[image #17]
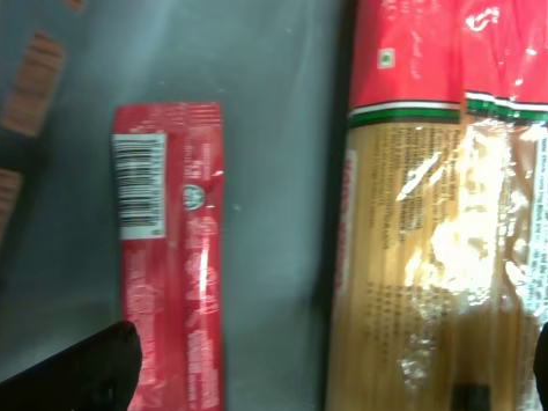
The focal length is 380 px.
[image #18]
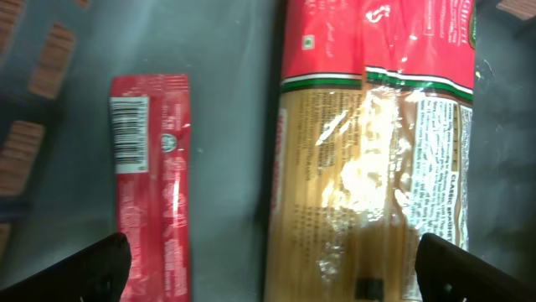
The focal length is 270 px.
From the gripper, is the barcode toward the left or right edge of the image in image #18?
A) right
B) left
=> B
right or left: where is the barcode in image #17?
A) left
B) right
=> A
